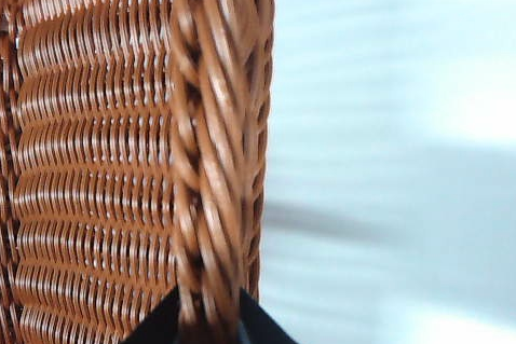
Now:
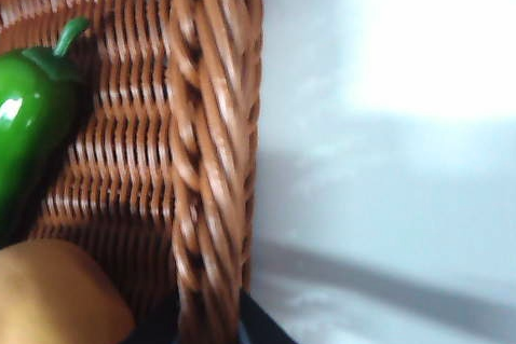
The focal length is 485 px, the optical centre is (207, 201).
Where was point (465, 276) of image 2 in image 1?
[348, 247]
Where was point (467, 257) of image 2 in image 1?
[350, 236]
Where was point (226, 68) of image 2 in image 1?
moved
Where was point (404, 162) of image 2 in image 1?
[321, 181]
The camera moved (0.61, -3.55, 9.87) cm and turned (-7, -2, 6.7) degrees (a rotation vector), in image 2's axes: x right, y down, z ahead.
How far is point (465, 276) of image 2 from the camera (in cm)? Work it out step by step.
Same point in image 1: (348, 247)
Lens distortion: small
With the camera's turn undone = (348, 247) rotated by (7, 2, -6.7) degrees = (367, 170)
Disparity in y = 170 - 276 = -106 px
Pixels from centre = 170 - 201 = -31 px
Depth = (focal length * move down - pixels from centre * move ahead) / disparity = (485 * (-3.55) - (-31) * 9.87) / (-106) = (-1721.75 - (-305.97)) / (-106) = -1415.78 / (-106) = 13.4 cm
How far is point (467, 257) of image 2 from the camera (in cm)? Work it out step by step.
Same point in image 1: (350, 236)
Lens distortion: small
With the camera's turn undone = (350, 236) rotated by (7, 2, -6.7) degrees = (368, 159)
Disparity in x = 368 - 467 = -99 px
Pixels from centre = 368 - 207 = 161 px
Depth = (focal length * move right - pixels from centre * move ahead) / disparity = (485 * 0.61 - 161 * 9.87) / (-99) = (295.85 - 1589.07) / (-99) = -1293.22 / (-99) = 13.1 cm
